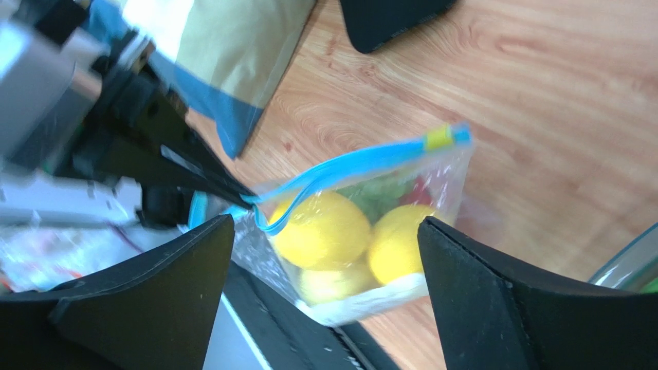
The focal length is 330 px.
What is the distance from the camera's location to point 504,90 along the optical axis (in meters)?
0.351

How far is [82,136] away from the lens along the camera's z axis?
0.153 meters

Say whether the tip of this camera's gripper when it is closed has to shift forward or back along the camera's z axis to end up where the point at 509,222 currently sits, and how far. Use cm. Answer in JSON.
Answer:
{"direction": "forward", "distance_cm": 18.0}

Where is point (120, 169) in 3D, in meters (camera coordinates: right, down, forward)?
(-0.101, -0.007, 0.162)

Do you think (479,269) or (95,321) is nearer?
(95,321)

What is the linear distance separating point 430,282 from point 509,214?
0.805 ft

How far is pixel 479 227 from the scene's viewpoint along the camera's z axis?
34.5 cm

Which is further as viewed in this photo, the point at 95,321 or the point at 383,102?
the point at 383,102

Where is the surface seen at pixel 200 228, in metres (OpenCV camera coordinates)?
(-0.047, 0.017, 0.125)

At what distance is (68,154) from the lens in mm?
152

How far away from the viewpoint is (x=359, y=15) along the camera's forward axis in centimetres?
45.3

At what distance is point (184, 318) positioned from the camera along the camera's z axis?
0.100 meters

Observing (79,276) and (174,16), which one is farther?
(79,276)

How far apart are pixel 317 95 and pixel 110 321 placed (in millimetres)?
476

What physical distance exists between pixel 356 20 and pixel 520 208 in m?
0.322

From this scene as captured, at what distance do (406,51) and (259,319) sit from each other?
44.1cm

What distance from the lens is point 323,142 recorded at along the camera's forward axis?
489 millimetres

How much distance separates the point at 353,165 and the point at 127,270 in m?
0.142

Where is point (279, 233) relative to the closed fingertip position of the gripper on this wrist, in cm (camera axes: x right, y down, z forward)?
(-2.9, 1.5, 6.6)

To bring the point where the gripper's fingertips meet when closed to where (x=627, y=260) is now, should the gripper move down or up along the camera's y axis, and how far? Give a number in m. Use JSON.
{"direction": "down", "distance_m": 0.034}

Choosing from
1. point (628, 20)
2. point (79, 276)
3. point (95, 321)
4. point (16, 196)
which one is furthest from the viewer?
point (79, 276)

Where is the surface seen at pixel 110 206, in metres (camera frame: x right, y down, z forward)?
(-0.298, 0.032, 0.458)

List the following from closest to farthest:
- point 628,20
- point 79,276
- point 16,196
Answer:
point 628,20 → point 16,196 → point 79,276

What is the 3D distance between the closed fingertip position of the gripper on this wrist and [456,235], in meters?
0.058

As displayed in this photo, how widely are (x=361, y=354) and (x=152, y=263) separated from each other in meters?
0.379

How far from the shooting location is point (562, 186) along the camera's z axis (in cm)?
30.7

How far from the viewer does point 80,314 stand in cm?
5.8
